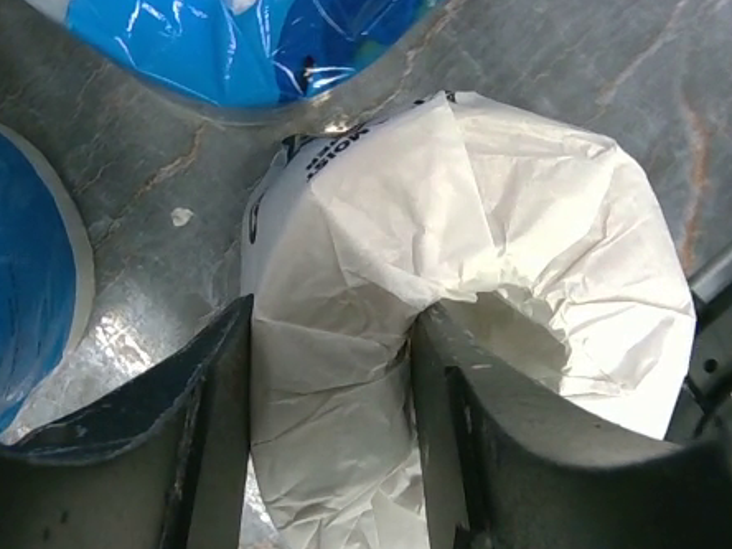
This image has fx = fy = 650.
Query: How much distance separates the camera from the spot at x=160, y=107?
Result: 0.226 metres.
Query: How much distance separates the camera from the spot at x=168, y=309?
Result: 0.238 metres.
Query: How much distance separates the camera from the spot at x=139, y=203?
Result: 0.230 metres.
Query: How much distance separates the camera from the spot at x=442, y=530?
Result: 0.103 metres.
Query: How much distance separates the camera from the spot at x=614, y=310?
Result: 0.137 metres.
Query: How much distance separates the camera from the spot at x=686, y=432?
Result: 0.281 metres.
